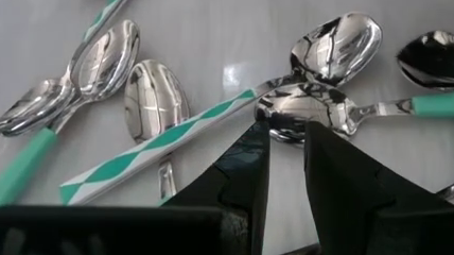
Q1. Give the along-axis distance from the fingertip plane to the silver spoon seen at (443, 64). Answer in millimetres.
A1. Roughly 82 millimetres ahead of the tips.

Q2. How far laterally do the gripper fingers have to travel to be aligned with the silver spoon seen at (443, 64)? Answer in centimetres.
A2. It comes to 9 centimetres to the right.

